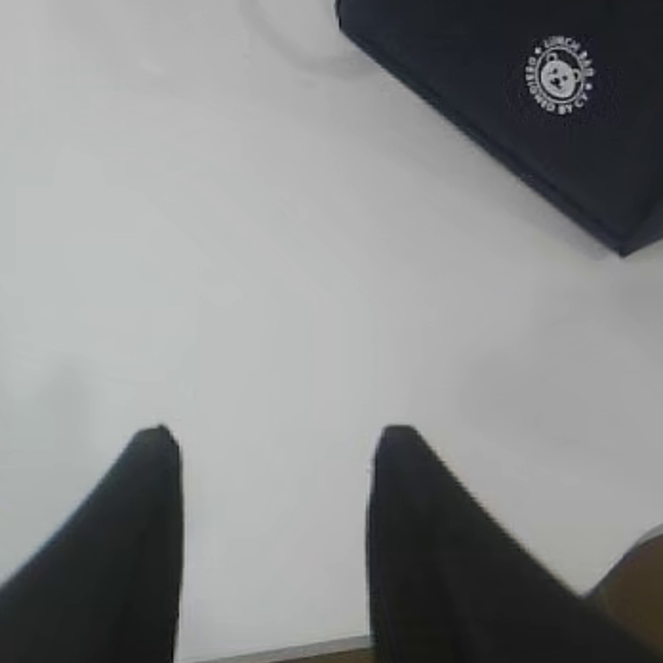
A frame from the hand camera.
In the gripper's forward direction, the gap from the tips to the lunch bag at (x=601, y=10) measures 29.3 cm.
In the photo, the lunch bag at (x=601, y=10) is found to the right of the gripper.
